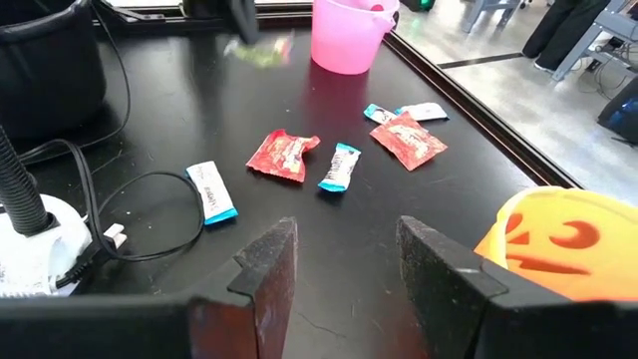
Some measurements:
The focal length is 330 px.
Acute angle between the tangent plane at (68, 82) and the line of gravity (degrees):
4
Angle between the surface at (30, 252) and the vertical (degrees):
81
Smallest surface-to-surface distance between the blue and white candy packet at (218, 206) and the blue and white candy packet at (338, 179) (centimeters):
10
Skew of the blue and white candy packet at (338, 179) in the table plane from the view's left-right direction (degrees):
72
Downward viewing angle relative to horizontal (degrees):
48
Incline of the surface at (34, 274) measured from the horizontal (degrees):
26
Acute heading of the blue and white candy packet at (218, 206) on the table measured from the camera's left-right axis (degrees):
60
